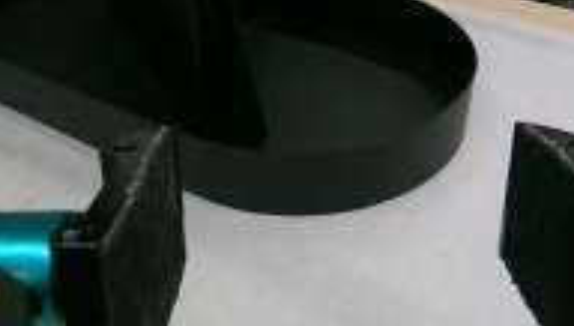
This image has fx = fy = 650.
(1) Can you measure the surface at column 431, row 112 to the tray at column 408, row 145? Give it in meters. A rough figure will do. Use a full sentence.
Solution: The estimated distance from the tray at column 408, row 145 to the surface at column 431, row 112 is 0.07 meters.
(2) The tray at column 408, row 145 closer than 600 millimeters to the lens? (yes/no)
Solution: yes
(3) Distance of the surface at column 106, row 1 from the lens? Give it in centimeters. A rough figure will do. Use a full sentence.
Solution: The depth of the surface at column 106, row 1 is 42 centimeters.
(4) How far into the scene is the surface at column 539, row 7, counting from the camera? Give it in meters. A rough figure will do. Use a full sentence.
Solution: In this image, the depth of the surface at column 539, row 7 is roughly 0.43 meters.
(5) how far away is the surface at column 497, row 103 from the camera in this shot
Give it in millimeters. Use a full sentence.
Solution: From where the picture was taken, the surface at column 497, row 103 is about 309 millimeters away.
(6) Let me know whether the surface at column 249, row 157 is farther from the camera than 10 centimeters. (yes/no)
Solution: yes
